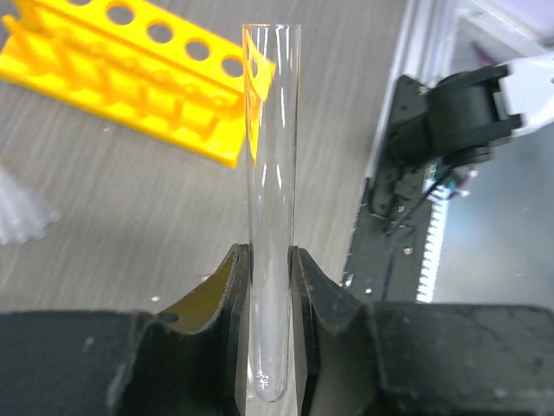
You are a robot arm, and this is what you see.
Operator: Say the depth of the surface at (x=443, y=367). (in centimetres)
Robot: approx. 3.1cm
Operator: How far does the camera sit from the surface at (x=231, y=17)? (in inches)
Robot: approx. 15.5in
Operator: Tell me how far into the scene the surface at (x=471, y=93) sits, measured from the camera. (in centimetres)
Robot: approx. 30.5cm
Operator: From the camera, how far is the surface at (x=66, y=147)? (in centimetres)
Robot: approx. 32.0cm
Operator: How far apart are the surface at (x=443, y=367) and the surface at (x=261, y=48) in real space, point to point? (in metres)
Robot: approx. 0.105m
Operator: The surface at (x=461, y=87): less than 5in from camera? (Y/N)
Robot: N
